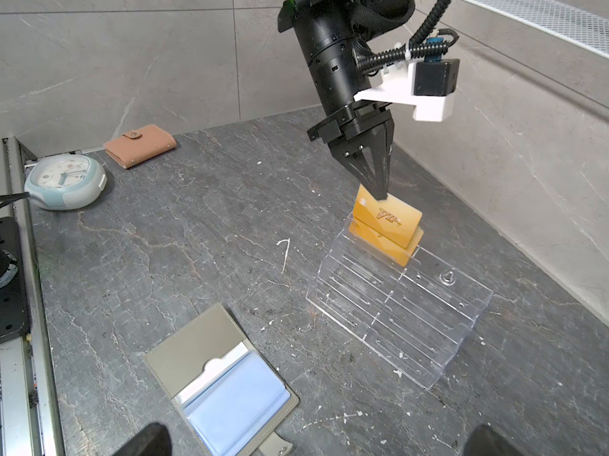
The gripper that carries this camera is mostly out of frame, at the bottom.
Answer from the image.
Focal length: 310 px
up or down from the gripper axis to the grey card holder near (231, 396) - down
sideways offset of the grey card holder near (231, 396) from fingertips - left by 0.106 m
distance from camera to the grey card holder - 0.346 m
